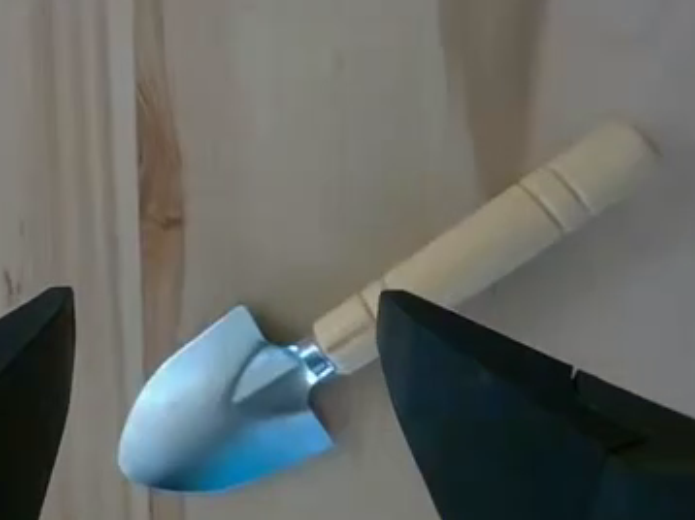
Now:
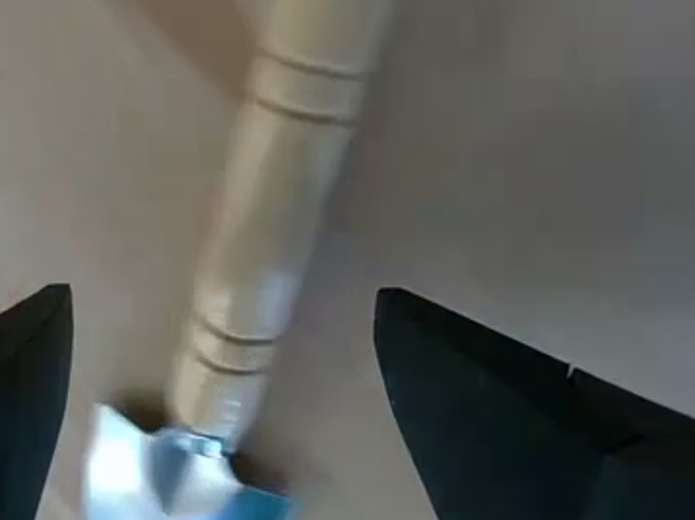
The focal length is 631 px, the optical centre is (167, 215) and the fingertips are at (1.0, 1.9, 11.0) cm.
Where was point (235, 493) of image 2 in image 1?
[295, 414]
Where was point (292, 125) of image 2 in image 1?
[538, 211]
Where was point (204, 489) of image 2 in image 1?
[276, 402]
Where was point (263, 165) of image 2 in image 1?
[503, 222]
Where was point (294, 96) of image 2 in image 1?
[550, 198]
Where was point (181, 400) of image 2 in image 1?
[323, 327]
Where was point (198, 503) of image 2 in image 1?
[261, 411]
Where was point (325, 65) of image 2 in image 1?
[580, 193]
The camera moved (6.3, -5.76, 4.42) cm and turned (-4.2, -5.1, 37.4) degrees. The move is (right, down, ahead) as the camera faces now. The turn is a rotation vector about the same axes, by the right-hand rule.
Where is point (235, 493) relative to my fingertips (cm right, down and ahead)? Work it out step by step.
In image 1: (295, 414)
Lens distortion: small
Corrected for the turn = (295, 414) rotated by (4.2, 5.1, -37.4) degrees = (431, 235)
Disparity in y = 235 − 493 = -258 px
Pixels from centre = 235 − 215 = 20 px
Depth = (focal length × move down − pixels from centre × move ahead) ÷ disparity = (631 × (-5.76) − 20 × 4.42) ÷ (-258) = (-3634.56 − 88.4) ÷ (-258) = -3722.96 ÷ (-258) = 14.4 cm
Right of the camera = (x − centre x) × depth ÷ focal length = (235 − 167) × 14.4 ÷ 631 = 1.6 cm
Down from the camera = (y − centre y) × depth ÷ focal length = (493 − 215) × 14.4 ÷ 631 = 6.3 cm
Offset = (right, down, depth) − fingertips = (1.6, 6.3, 14.4) − (1.0, 1.9, 11.0) = (0.6, 4.4, 3.4) cm
Would closing now pinch that exact spot? no
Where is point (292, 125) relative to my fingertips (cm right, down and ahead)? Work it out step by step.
In image 1: (538, 211)
Lens distortion: small
Corrected for the turn = (538, 211) rotated by (4.2, 5.1, -37.4) degrees = (520, -94)
Disparity in x = 520 − 292 = 228 px
Pixels from centre = 520 − 167 = 353 px
Depth = (focal length × move right − pixels from centre × move ahead) ÷ disparity = (631 × 6.3 − 353 × 4.42) ÷ 228 = (3975.3 − 1560.26) ÷ 228 = 2415.04 ÷ 228 = 10.6 cm
Right of the camera = (x − centre x) × depth ÷ focal length = (292 − 167) × 10.6 ÷ 631 = 2.1 cm
Down from the camera = (y − centre y) × depth ÷ focal length = (125 − 215) × 10.6 ÷ 631 = -1.5 cm
Offset = (right, down, depth) − fingertips = (2.1, -1.5, 10.6) − (1.0, 1.9, 11.0) = (1.1, -3.4, -0.4) cm
Would closing now pinch that exact spot? no
